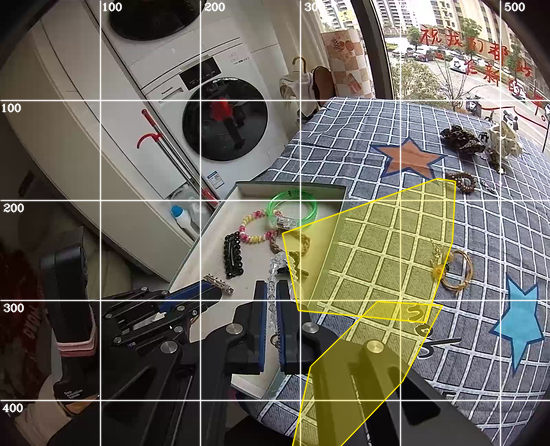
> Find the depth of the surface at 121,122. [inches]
29.8 inches
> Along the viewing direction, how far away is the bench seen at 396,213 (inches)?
10.4 inches
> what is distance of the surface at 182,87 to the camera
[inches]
31.6 inches
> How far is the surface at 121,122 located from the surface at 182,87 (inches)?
14.0 inches
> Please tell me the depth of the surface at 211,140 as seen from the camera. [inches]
41.7 inches
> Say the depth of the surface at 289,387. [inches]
7.4 inches
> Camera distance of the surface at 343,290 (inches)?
9.2 inches
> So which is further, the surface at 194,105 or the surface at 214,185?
The surface at 214,185
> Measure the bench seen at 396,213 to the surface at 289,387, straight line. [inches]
10.5 inches
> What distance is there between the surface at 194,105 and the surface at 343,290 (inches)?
42.8 inches
